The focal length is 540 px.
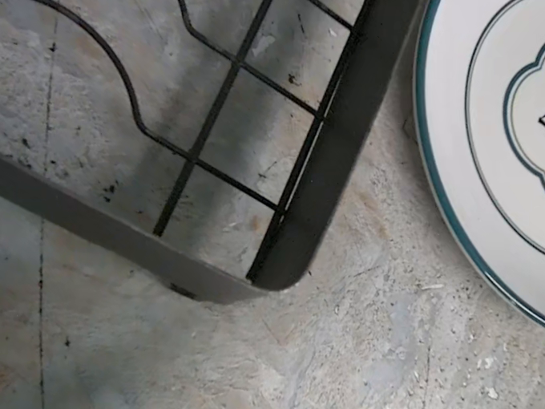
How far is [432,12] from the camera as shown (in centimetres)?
22.8

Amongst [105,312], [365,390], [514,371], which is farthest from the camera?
[514,371]

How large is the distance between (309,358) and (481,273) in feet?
0.260

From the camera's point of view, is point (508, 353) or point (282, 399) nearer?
point (282, 399)

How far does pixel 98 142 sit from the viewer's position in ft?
0.617

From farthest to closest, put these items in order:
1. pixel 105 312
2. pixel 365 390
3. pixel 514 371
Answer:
pixel 514 371 > pixel 365 390 > pixel 105 312

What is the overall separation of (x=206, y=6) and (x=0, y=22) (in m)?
0.065

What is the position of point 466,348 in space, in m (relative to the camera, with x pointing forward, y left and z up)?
(0.223, -0.085, -0.059)

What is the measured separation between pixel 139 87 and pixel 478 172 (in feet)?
0.476

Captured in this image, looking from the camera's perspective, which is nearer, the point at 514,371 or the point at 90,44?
the point at 90,44

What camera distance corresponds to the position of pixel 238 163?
203 millimetres

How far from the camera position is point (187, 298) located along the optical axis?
0.190 metres

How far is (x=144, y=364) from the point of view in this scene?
0.183m

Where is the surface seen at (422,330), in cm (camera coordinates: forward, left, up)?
(21.8, -6.3, -5.0)

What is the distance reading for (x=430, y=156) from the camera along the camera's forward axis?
21.7 cm

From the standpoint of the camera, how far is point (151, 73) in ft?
0.641

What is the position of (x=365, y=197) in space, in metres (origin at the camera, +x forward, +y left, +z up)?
(0.219, -0.039, 0.002)

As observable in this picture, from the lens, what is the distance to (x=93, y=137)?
0.187m

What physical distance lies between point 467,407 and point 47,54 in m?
0.202

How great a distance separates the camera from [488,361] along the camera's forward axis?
22.6 centimetres

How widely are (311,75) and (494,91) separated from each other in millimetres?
91

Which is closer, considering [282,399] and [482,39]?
[282,399]

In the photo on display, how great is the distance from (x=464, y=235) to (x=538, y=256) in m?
0.050
